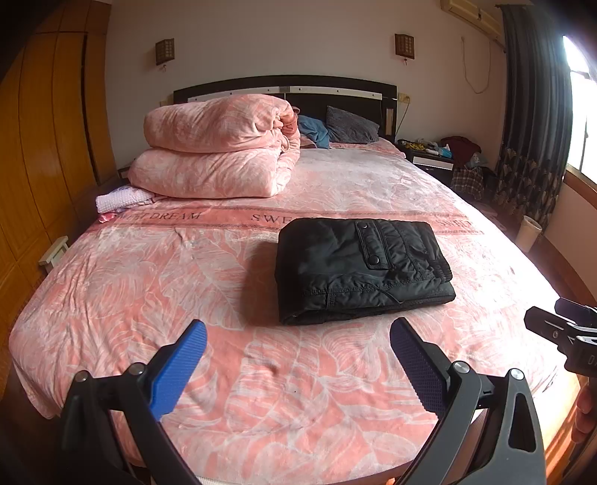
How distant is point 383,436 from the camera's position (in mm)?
201

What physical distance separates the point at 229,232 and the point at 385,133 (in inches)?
70.44

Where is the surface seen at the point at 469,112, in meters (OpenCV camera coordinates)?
(1.805, -1.471, 1.535)

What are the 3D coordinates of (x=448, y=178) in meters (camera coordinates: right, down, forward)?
(1.379, -0.687, 1.686)

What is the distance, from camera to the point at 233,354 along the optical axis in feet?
1.044

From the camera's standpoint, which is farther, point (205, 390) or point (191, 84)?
point (191, 84)

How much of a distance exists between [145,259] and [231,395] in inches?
16.21

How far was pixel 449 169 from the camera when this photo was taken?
161.8cm

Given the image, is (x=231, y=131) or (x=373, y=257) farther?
(x=231, y=131)

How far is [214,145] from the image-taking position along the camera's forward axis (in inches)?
26.77

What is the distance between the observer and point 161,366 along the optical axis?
0.070 metres

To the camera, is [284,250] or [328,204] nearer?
[284,250]

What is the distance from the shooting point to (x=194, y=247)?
533 millimetres

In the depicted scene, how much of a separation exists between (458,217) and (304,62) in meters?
1.692

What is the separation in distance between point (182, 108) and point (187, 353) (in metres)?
0.950

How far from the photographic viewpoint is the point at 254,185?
28.43 inches

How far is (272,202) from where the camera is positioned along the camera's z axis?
73.7 cm

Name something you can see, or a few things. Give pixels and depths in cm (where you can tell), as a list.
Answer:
- rolled pink quilt (220, 149): 69.2 cm
- wooden wardrobe (41, 149)
- nightstand (433, 156): 157.3 cm
- pink bed (186, 283): 43.2 cm
